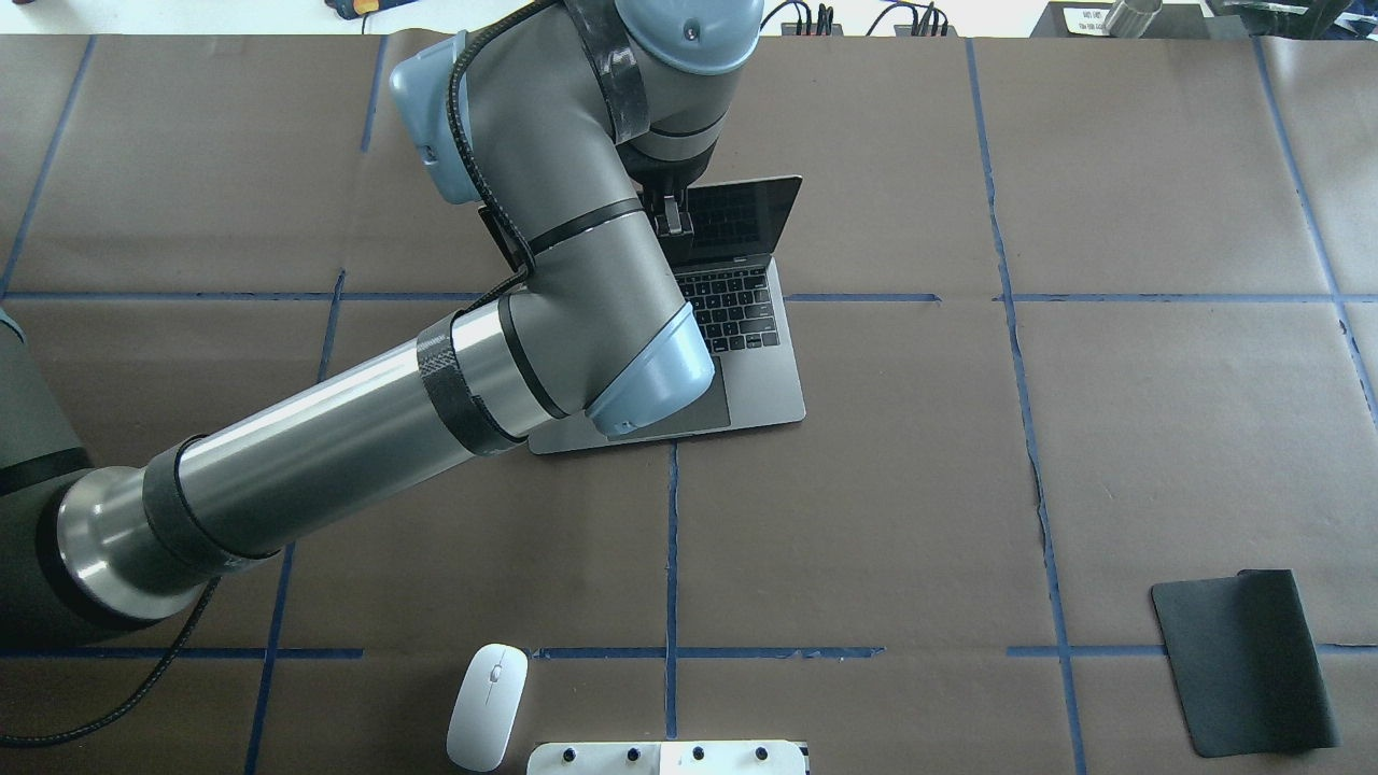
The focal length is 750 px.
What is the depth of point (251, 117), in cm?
98.4
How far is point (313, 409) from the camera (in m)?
0.399
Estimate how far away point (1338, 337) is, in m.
0.890
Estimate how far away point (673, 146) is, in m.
0.480
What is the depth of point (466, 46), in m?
0.366
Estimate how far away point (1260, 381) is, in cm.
86.1
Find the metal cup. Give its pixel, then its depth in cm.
(1130, 18), 107.9 cm
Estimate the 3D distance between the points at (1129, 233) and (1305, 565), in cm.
41.7
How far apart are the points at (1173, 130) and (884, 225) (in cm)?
41.8
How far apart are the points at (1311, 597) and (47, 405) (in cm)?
108.9
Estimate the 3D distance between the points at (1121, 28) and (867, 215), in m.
0.511
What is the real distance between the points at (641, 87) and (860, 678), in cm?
60.7
